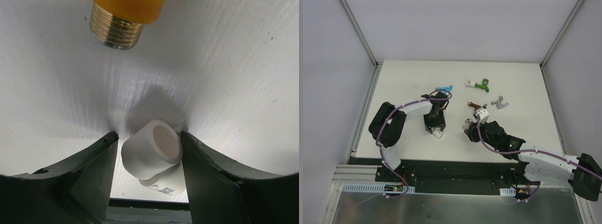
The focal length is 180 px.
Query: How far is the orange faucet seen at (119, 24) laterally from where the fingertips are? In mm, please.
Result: Left: 9mm
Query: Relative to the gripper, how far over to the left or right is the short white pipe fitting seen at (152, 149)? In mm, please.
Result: Right: 3mm
